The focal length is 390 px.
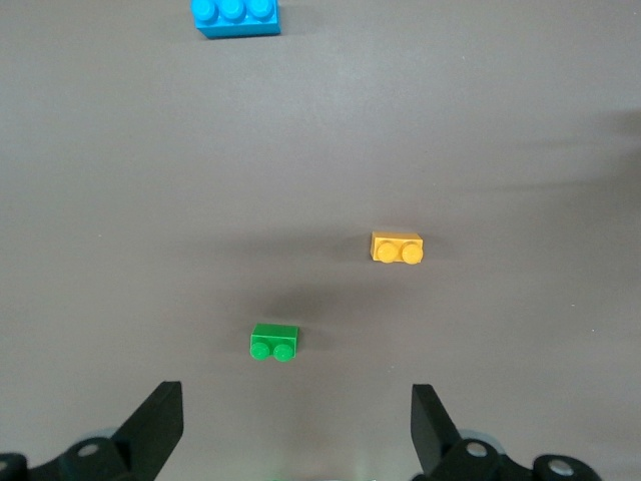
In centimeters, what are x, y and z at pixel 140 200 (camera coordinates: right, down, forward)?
(-24.7, -5.9, 52.1)

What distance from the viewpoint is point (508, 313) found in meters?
0.561

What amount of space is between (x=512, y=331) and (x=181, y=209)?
50.3 cm

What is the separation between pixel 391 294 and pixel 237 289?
0.218m

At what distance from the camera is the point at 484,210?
0.525 m

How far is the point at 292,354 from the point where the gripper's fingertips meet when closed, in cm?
37.3

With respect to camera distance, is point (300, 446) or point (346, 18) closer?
point (346, 18)

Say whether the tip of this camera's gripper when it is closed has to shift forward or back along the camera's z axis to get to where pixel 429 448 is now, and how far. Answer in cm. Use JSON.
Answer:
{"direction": "back", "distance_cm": 3.3}

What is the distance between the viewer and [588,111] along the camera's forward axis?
494mm

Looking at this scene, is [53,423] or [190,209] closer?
[190,209]

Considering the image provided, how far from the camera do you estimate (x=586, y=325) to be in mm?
566

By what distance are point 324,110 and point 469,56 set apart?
0.192 m

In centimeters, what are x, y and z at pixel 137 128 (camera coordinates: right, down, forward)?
(-24.0, -15.0, 49.8)

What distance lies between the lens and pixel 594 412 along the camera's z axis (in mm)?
602

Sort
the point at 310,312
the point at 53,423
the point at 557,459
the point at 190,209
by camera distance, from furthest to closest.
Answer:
1. the point at 53,423
2. the point at 310,312
3. the point at 190,209
4. the point at 557,459

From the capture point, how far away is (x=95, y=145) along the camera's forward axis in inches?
19.82

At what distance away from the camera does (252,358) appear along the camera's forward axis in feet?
1.897

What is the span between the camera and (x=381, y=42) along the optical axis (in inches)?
18.68

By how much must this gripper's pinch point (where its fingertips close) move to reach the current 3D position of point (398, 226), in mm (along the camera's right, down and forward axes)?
(112, -87, 366)

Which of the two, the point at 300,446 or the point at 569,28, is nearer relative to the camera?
the point at 569,28

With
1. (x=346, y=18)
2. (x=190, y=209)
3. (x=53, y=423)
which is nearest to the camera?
(x=346, y=18)

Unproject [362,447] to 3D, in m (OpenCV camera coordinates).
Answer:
(0.062, 0.324, 0.618)

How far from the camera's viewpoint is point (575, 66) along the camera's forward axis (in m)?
0.481

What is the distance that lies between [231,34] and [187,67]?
2.71 inches

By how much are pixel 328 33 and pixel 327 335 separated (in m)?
0.403

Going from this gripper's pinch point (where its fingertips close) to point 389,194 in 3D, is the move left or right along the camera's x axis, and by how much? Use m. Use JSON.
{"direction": "right", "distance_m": 0.098}

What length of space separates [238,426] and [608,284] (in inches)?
23.26
